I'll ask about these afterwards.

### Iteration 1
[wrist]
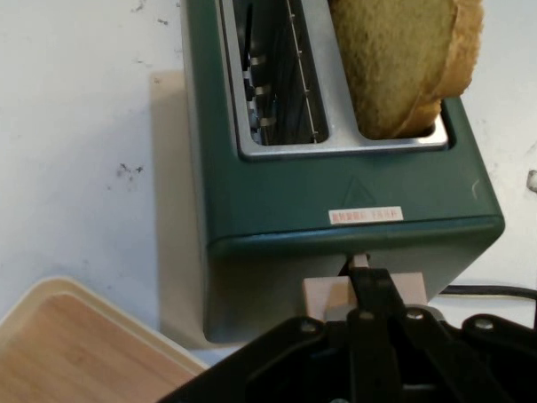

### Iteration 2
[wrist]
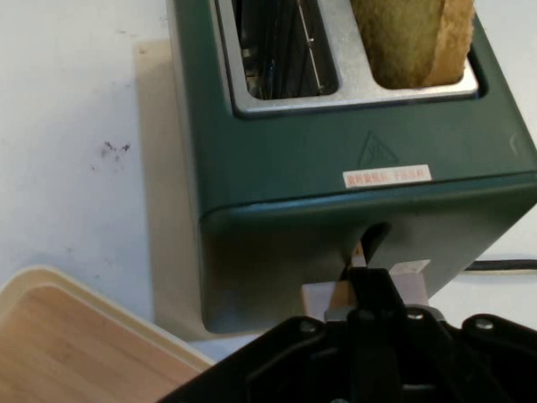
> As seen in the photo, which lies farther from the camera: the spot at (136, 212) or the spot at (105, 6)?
the spot at (105, 6)
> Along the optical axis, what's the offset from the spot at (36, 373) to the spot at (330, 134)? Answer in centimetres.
-11 cm
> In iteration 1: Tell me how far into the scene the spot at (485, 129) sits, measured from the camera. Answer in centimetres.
47 cm
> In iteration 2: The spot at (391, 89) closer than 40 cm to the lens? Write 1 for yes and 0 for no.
1
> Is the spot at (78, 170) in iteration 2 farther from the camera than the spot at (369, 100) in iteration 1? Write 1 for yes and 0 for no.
1
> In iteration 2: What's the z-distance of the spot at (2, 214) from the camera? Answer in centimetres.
35 cm
